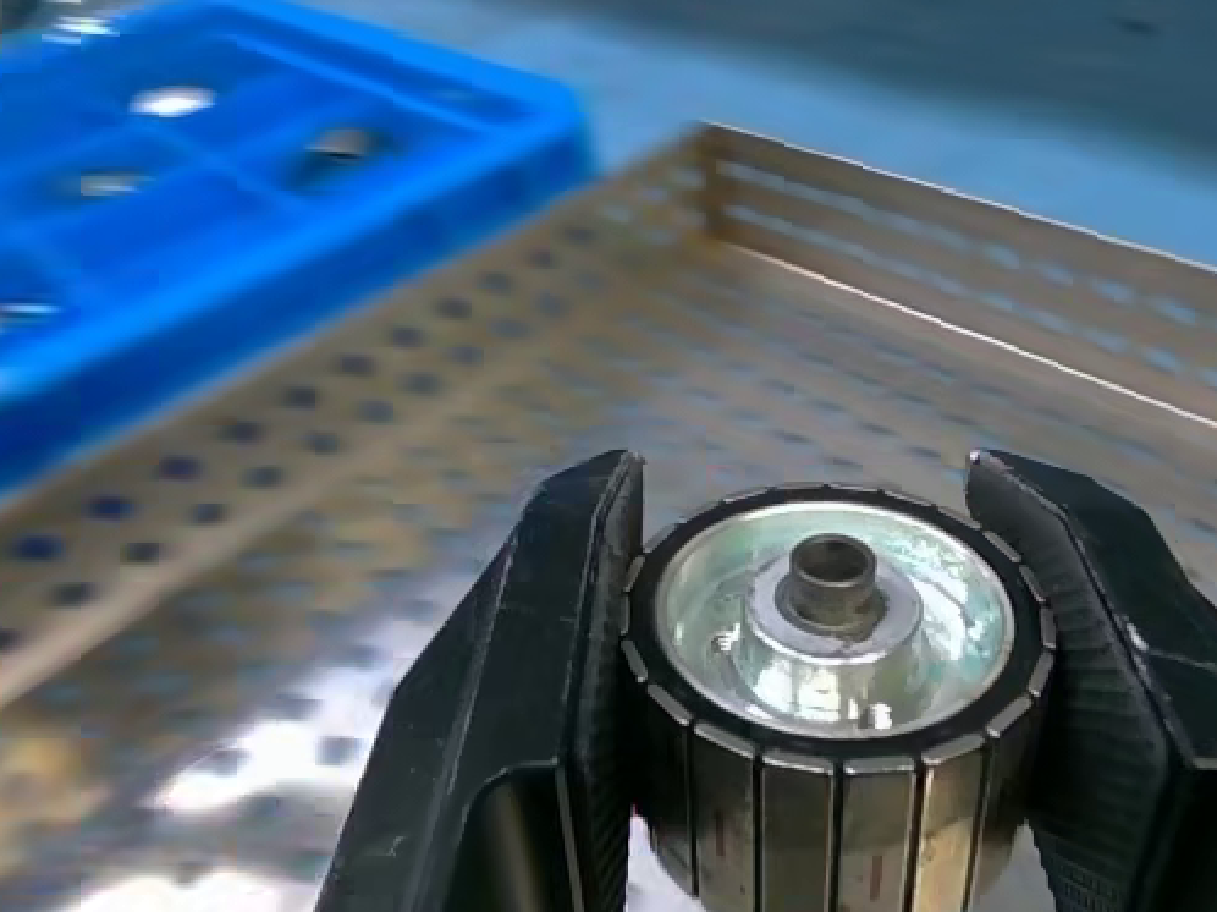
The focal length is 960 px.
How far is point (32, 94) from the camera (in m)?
0.342
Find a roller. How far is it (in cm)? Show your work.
Position in the image: (822, 742)
Endpoints: (646, 692), (1030, 750)
Apparent size = √((1030 - 646)² + (750 - 692)²) = 388 px
Physical size ≈ 2.8 cm
Distance from the camera = focal length · physical size / apparent size = 960 · 2.8 / 388 = 6.9 cm
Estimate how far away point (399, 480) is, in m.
0.230
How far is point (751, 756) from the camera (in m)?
0.065
